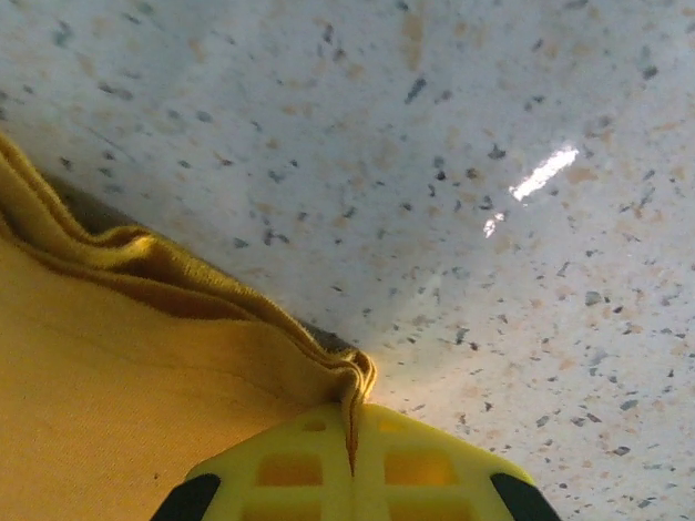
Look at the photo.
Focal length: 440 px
In this image, the depth of the surface at (272, 93) is roughly 7.2 centimeters.
Of the surface at (48, 80) and the surface at (553, 412), the one farther from the camera is the surface at (553, 412).
Between the surface at (467, 46) and the surface at (159, 359), the one that comes first in depth is the surface at (467, 46).
Of the surface at (553, 439) and the surface at (69, 92), the one in front from the camera's view is the surface at (69, 92).
The 3D distance between the surface at (48, 80) and the surface at (553, 439) comes to 13.0 centimeters.
